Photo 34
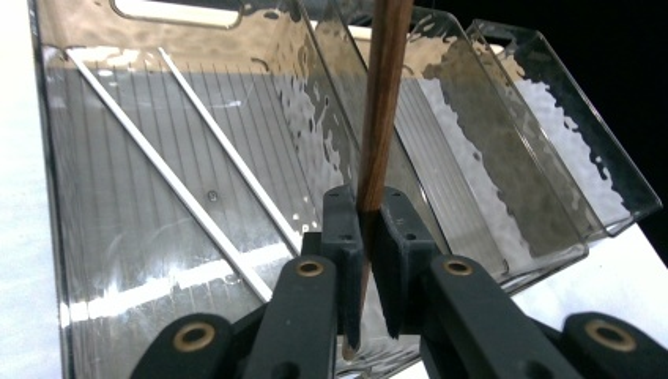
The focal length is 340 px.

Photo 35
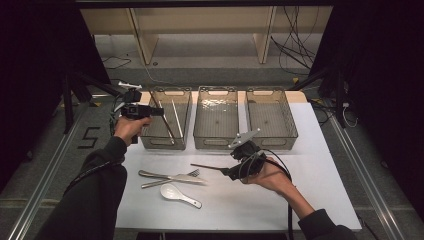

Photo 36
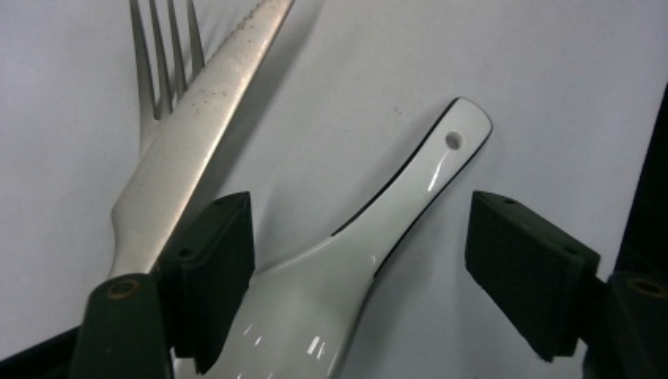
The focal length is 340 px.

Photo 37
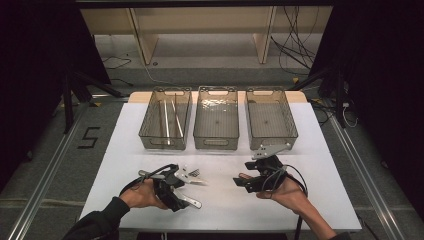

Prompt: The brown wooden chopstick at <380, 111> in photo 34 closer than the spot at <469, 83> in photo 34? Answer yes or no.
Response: yes

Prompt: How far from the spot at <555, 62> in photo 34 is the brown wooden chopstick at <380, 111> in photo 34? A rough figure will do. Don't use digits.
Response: forty-nine centimetres

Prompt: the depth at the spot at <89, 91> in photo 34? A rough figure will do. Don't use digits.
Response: twenty-three centimetres

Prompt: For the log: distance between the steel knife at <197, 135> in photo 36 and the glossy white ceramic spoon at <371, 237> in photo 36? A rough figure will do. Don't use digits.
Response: six centimetres

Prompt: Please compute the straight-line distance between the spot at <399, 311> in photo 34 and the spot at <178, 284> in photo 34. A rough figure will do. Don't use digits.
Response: sixteen centimetres

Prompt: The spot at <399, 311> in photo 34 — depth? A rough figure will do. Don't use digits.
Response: eight centimetres

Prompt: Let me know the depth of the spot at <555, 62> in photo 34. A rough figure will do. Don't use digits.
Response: forty-four centimetres

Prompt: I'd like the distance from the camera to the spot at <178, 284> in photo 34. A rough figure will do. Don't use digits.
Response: twenty centimetres

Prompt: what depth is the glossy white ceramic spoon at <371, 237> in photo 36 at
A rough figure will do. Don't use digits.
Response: eleven centimetres

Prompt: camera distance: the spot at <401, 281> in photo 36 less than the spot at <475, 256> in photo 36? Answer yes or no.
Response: no

